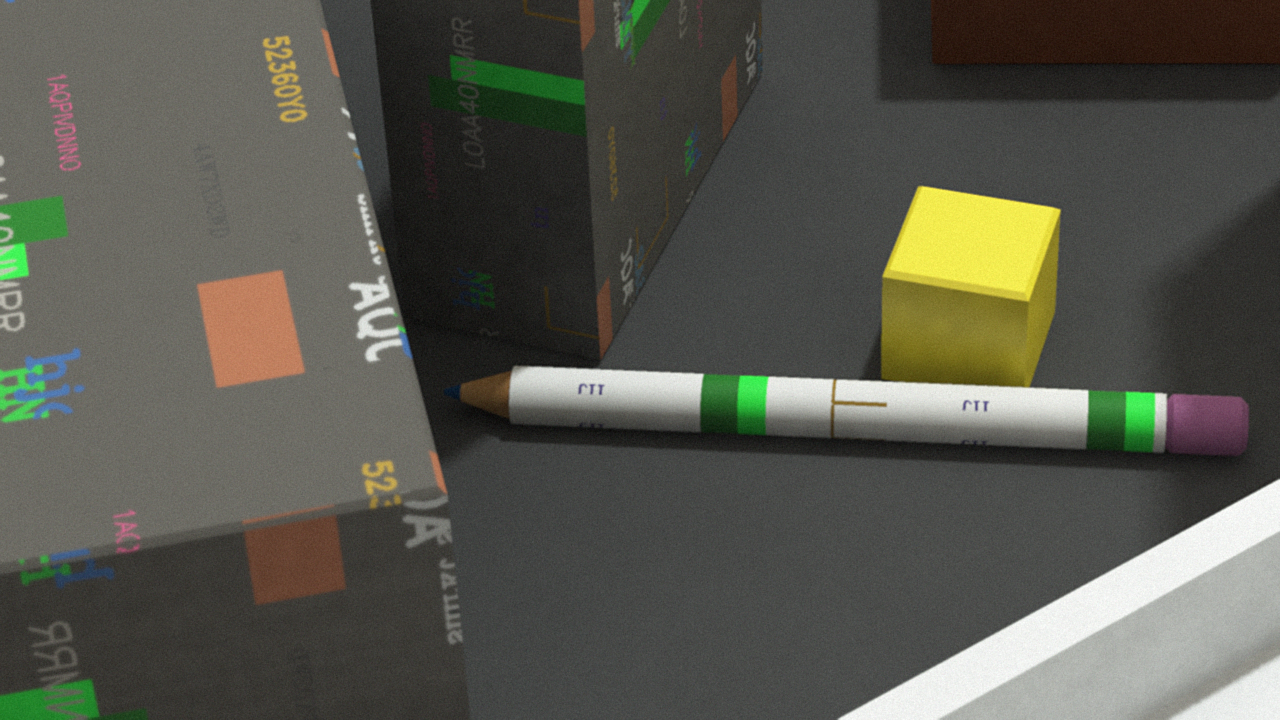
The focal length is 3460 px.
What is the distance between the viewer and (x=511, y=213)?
48.5 centimetres

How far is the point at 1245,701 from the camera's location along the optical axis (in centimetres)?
44.0

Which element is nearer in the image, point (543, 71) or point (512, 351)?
point (543, 71)

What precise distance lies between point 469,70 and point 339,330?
8.3cm

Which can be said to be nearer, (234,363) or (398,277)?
(234,363)

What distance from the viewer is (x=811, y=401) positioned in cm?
47.9

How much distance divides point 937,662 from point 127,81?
128 millimetres

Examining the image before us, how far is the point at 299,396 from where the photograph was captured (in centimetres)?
38.8

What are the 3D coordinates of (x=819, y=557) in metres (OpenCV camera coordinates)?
(0.024, 0.027, 0.467)

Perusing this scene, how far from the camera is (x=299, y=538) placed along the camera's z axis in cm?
37.6

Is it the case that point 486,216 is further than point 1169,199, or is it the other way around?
point 1169,199

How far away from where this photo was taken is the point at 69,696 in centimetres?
38.4

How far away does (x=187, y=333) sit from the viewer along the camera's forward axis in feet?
1.303

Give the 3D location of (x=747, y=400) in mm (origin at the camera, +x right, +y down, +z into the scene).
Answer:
(15, 6, 480)

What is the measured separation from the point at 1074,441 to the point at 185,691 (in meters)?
0.144

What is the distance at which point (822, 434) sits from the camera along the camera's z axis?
48.1 centimetres

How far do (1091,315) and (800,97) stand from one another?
2.66 inches

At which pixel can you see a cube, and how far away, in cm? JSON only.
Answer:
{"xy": [969, 291], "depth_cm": 47.6}
